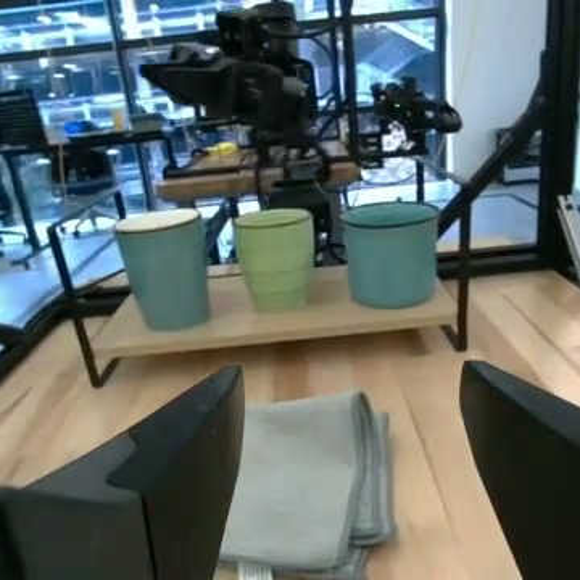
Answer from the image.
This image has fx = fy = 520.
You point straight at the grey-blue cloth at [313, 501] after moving 0.003m to the left and 0.200m down.
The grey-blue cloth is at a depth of 0.357m.
